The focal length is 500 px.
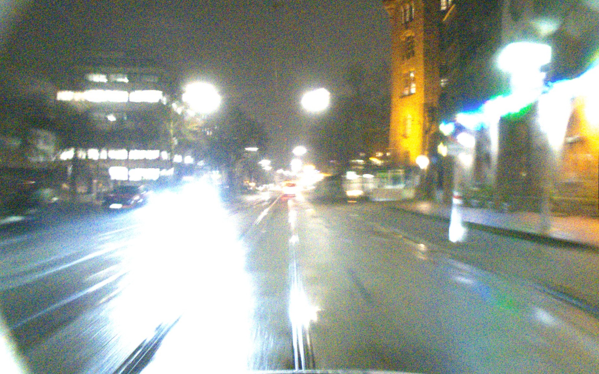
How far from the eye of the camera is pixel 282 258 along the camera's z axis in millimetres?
10825

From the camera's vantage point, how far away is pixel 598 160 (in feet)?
57.9

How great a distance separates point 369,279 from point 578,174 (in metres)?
14.4

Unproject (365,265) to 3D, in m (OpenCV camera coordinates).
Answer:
(1.20, 1.53, 9.97)

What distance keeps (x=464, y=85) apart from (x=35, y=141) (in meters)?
39.9

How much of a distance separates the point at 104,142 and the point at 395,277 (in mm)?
39287

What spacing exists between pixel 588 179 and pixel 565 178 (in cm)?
142

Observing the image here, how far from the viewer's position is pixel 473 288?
797 cm

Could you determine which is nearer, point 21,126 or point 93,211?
point 93,211

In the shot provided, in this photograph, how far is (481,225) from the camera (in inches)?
688

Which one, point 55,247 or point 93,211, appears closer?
point 55,247

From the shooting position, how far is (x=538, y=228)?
14265 millimetres

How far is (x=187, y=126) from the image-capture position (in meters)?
39.7

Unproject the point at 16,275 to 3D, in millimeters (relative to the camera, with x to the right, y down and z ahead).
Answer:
(-5077, 1543, 8869)

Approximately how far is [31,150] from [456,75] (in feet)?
131

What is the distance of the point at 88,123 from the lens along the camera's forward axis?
2296 centimetres

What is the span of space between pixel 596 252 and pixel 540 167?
10762 millimetres

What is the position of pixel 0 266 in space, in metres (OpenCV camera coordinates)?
(-6.00, 1.55, 9.93)

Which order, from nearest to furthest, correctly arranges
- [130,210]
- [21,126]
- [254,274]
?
1. [254,274]
2. [130,210]
3. [21,126]

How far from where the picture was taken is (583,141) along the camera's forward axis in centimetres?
1870

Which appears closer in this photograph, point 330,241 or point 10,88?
point 330,241

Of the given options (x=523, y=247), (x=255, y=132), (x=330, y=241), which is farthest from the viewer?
(x=255, y=132)

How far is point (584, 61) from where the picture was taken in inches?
724
